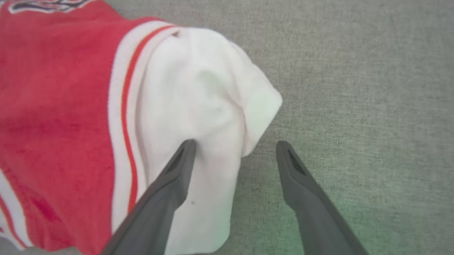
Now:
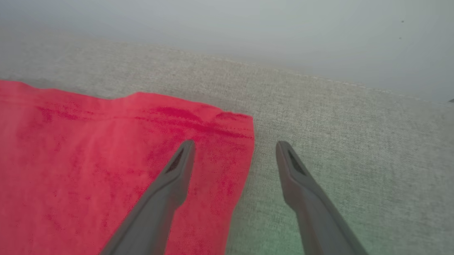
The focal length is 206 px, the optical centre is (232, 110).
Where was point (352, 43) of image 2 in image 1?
out of view
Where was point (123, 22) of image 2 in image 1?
out of view
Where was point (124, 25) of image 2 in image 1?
out of view
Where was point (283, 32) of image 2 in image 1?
out of view
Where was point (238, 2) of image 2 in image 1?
out of view
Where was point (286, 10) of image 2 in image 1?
out of view
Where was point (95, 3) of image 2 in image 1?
out of view
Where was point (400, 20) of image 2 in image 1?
out of view
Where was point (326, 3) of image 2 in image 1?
out of view
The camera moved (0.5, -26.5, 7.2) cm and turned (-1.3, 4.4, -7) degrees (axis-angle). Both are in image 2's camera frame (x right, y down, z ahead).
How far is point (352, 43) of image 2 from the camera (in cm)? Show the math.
Match in image 1: out of view, so can't triangulate
Depth by eye: about 24.7 cm
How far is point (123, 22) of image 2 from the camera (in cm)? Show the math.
Match in image 1: out of view, so can't triangulate
Depth by eye: about 27.9 cm
